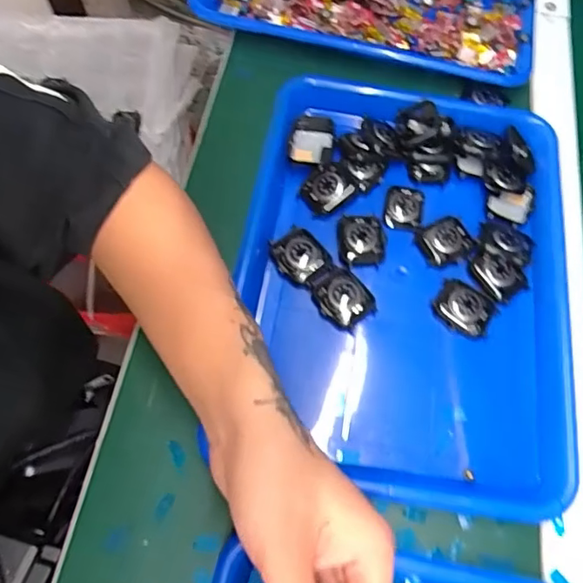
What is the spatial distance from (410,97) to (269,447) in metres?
0.334

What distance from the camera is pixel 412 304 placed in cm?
42.4

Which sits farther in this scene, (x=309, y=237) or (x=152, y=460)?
(x=309, y=237)

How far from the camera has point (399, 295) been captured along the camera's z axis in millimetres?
428

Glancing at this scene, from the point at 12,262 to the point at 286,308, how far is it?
186 mm

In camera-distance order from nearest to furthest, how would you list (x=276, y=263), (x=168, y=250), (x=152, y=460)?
(x=168, y=250) < (x=152, y=460) < (x=276, y=263)

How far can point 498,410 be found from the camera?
0.391 meters

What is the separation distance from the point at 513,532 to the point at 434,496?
7.0cm

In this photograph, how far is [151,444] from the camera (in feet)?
1.306

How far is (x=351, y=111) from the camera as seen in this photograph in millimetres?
486

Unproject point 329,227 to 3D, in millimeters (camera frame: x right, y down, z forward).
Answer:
(31, -53, 449)

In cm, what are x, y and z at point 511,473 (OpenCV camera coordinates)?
(14.7, 12.1, 36.9)

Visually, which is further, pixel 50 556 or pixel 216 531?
pixel 50 556

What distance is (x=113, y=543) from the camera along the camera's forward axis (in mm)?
374

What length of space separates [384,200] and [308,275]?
0.321 feet

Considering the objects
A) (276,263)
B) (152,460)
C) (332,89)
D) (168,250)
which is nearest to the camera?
(168,250)

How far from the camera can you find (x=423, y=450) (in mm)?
385

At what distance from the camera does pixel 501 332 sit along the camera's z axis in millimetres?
410

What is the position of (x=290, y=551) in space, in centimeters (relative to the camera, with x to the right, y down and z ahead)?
(0.0, 11.4, 25.7)

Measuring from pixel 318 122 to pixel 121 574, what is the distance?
0.359 meters

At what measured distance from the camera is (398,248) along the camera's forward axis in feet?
1.453

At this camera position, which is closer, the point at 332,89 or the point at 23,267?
the point at 23,267

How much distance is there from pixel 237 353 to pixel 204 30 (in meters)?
1.352
